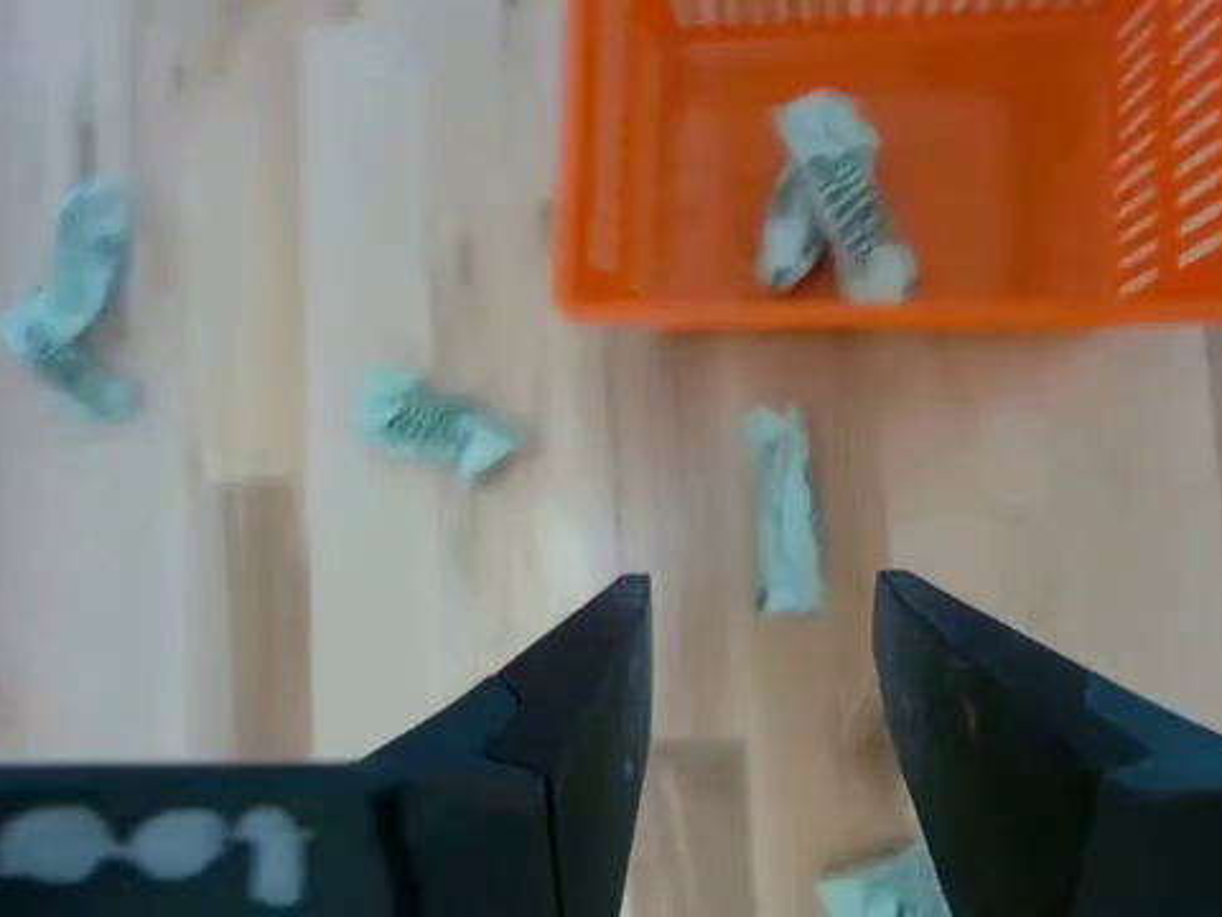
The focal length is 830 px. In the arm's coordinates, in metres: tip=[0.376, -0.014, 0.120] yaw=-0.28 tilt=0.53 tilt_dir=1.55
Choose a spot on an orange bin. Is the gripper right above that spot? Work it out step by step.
Orange bin: pixel (1073, 113)
Where the gripper would land: (798, 604)
Offset right in the picture ≈ 0.079 m
Offset up in the picture ≈ 0.135 m
Picture right, in the arm's axes = (cos(yaw), sin(yaw)) = (cos(-0.28), sin(-0.28)) = (0.961, -0.276)
Picture up, in the arm's axes = (-sin(yaw), cos(yaw)) = (0.276, 0.961)
Move = offset right × picture right + offset up × picture up = 0.079 × (0.961, -0.276) + 0.135 × (0.276, 0.961) = (0.113, 0.108) m
Goal = tip + move = (0.376, -0.014) + (0.113, 0.108) = (0.489, 0.094) m
Length of the move = √(0.113² + 0.108²) = 0.156 m
Lined up (within 0.02 m)? 0.156 ≥ 0.02, so no
